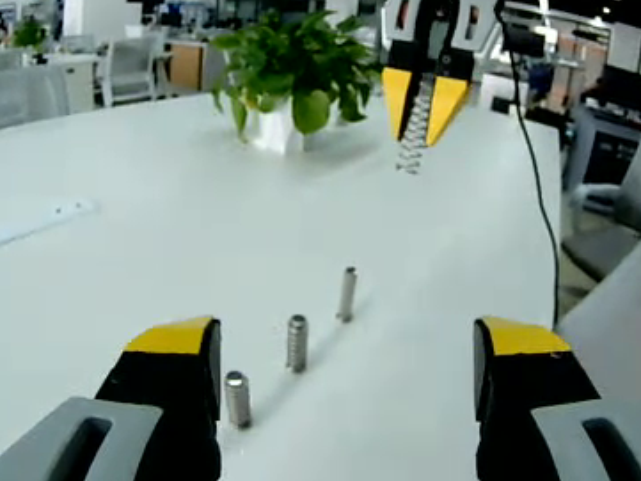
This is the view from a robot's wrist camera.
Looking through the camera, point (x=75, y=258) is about 15 inches away.
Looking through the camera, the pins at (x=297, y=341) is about 11 inches away.
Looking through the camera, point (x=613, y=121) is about 90 inches away.
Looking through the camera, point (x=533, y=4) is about 174 inches away.
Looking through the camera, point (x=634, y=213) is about 50 inches away.
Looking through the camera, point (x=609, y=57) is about 166 inches away.
